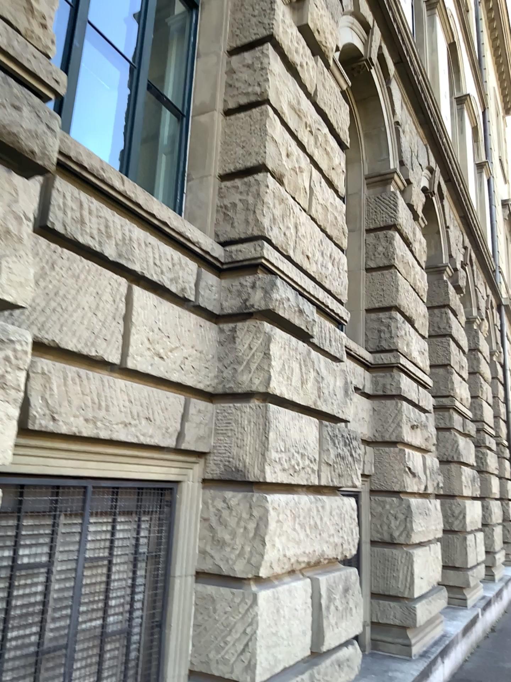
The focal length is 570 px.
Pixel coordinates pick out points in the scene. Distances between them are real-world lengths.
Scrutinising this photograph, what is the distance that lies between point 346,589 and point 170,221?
111 inches

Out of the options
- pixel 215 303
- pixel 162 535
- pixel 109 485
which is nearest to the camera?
pixel 109 485

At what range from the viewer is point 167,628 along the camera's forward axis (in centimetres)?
308

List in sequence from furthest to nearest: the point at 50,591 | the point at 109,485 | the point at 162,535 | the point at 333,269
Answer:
1. the point at 333,269
2. the point at 162,535
3. the point at 109,485
4. the point at 50,591

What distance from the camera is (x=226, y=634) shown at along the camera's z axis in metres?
3.02

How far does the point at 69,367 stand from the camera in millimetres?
2490

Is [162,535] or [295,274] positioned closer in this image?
[162,535]

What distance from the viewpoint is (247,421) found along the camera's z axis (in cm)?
325

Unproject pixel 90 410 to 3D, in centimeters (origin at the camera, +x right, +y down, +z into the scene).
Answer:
(-75, 35, 260)

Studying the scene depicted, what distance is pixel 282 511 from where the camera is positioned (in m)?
3.38

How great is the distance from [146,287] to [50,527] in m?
1.26

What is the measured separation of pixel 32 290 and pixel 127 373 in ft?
2.38

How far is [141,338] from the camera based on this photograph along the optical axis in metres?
2.93

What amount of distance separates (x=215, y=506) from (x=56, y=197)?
1.85m

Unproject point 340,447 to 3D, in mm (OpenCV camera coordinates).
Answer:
(639, 843, 4195)

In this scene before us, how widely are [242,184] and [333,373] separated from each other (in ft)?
5.12

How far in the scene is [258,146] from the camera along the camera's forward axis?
3.80 m

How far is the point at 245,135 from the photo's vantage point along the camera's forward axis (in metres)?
3.85

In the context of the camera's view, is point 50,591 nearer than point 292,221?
Yes

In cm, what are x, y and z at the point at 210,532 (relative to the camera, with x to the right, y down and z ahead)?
(-25, 112, 320)

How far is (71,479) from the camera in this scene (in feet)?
8.97

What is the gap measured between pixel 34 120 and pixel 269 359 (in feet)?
6.35

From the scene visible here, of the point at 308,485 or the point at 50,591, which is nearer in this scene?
the point at 50,591
